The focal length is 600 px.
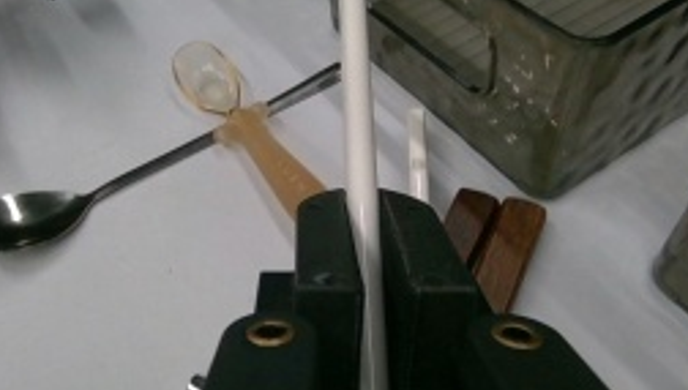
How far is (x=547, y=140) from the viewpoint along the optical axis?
208 mm

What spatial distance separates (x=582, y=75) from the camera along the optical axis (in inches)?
7.12

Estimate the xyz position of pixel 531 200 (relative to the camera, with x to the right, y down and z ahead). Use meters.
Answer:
(0.071, 0.002, 0.233)

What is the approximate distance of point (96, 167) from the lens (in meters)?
0.26

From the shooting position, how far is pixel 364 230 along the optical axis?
91mm

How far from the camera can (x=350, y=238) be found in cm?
8.3

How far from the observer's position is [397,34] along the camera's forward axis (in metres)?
0.25

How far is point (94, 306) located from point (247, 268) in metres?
0.06

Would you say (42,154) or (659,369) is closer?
(659,369)

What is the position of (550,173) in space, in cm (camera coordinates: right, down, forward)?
(7.3, -0.8, 21.9)

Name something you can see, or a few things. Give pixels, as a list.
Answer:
- white chopstick (350, 72)

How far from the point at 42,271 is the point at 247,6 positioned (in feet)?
0.60

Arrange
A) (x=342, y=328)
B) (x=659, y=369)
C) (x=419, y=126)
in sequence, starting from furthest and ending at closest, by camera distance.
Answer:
(x=419, y=126)
(x=659, y=369)
(x=342, y=328)

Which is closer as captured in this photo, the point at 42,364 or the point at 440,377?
the point at 440,377

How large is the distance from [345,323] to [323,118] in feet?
0.68

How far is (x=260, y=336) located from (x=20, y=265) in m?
0.21

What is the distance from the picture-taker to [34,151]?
275 mm

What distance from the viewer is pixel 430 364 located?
0.07m
